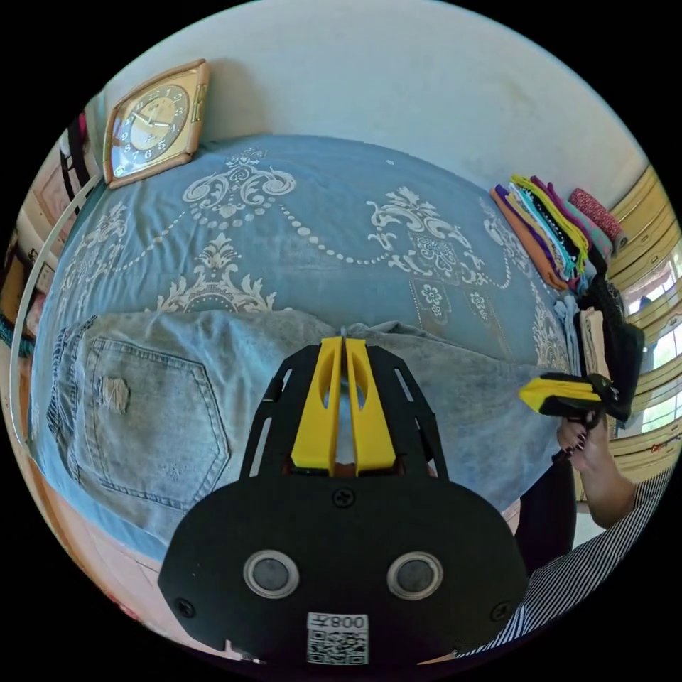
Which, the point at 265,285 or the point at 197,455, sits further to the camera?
the point at 265,285

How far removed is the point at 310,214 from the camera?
36.9 centimetres

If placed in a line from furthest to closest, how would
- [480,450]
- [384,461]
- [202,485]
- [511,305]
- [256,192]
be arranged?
[511,305] → [256,192] → [480,450] → [202,485] → [384,461]

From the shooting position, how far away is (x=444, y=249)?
0.431 meters

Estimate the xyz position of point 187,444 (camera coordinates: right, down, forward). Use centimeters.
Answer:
(-21.2, 12.9, 19.9)

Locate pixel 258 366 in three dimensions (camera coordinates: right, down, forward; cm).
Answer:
(-10.8, 2.3, 23.9)

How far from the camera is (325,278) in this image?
333 millimetres

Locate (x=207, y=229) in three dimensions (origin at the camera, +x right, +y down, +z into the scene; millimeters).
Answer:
(-284, -246, 312)

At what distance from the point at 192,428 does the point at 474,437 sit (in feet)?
1.508

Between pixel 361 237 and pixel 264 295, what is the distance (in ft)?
0.760

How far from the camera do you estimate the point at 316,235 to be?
0.356 m

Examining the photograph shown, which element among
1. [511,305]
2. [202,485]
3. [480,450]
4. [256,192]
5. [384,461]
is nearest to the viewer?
[384,461]

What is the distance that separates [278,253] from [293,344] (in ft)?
0.640

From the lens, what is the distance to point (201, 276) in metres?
0.287

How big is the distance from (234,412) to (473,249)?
0.680 m

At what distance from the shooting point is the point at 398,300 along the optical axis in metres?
0.352

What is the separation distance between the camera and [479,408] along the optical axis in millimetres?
317

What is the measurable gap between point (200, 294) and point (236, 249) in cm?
10.8

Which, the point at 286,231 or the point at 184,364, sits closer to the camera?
the point at 184,364

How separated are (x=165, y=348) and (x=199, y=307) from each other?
90mm

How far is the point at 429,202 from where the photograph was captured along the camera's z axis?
482 mm

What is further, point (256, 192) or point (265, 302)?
point (256, 192)

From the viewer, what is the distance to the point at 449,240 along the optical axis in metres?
0.448
